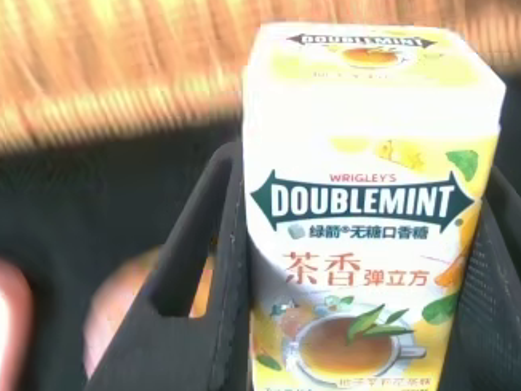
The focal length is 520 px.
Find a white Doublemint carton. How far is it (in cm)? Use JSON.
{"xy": [373, 99], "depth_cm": 7.6}
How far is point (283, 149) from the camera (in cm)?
8.0
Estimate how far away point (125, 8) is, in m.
0.230
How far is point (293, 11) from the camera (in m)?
0.228
